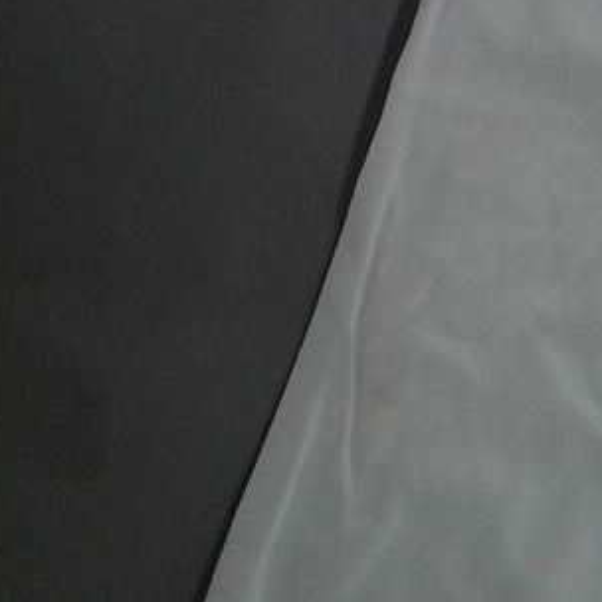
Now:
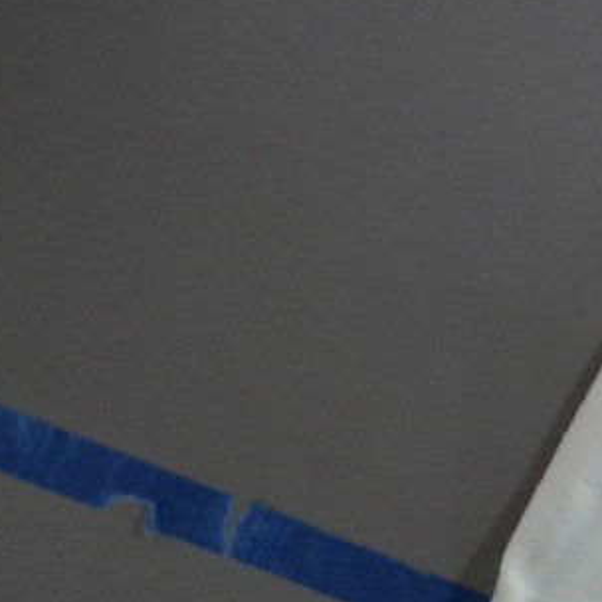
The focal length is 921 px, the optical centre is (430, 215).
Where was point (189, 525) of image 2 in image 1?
out of view
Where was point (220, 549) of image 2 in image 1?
out of view
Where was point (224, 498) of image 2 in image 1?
out of view
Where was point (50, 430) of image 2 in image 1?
out of view
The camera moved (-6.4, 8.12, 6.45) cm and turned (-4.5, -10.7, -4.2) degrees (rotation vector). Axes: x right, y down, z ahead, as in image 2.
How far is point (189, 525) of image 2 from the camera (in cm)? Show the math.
In image 1: out of view, so can't triangulate
Depth by eye ≈ 15.1 cm
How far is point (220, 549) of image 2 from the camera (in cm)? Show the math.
In image 1: out of view, so can't triangulate
Depth by eye ≈ 15.2 cm
